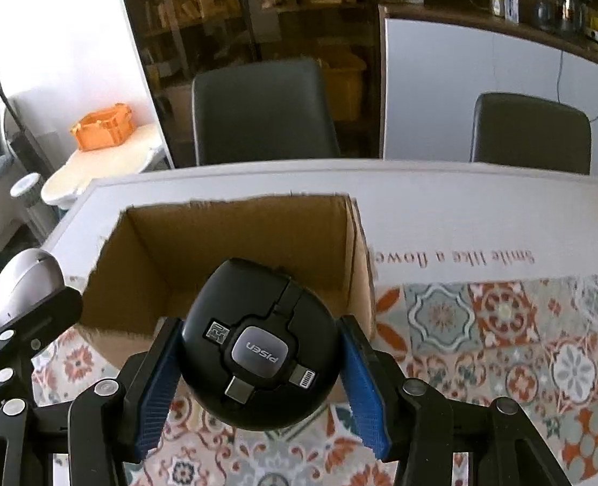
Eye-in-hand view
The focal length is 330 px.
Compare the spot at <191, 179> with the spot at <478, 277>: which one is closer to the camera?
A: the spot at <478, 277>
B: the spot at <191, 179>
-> A
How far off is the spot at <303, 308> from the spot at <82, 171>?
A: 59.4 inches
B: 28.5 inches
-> A
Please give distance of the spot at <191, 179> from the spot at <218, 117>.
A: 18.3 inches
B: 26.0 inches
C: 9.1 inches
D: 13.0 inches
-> D
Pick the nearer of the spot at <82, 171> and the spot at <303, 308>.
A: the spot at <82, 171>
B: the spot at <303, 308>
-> B
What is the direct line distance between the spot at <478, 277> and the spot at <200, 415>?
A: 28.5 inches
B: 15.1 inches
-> B
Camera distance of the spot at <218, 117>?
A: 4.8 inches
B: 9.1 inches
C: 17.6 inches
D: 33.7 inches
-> D
